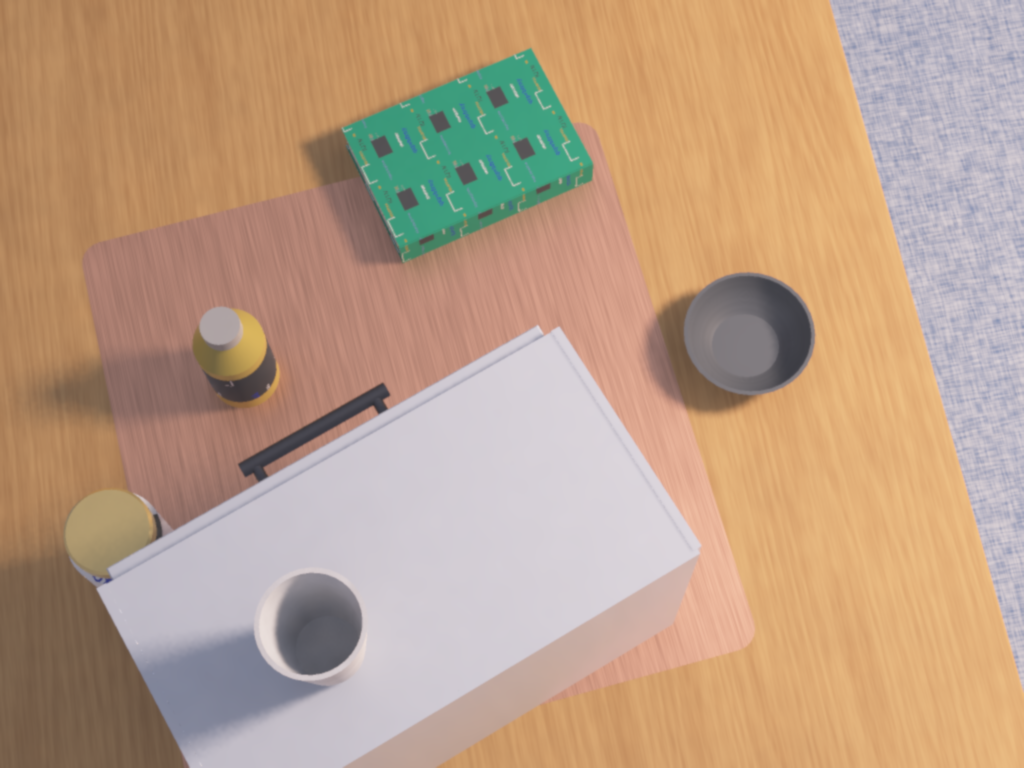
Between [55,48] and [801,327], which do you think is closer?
[801,327]

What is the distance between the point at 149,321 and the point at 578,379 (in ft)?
1.43

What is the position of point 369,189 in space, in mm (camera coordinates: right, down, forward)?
(-118, -161, 1399)

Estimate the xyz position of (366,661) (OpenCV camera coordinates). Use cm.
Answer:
(-8.9, 17.0, 103.8)

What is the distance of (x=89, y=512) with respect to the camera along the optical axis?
1.17 m

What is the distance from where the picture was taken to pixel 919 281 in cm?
215.7

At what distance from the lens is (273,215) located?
1394 mm

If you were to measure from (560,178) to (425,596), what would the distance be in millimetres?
444

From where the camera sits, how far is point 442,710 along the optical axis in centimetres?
103.8

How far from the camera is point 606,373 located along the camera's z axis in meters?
1.34

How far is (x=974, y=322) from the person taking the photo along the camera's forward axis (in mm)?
2138

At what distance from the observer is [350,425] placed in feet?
4.38

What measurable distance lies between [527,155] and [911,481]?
0.40 meters

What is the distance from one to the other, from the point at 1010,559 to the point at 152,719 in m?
1.17

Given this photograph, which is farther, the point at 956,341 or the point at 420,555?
the point at 956,341

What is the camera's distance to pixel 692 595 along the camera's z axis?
4.218ft

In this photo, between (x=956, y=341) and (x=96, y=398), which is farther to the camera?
(x=956, y=341)
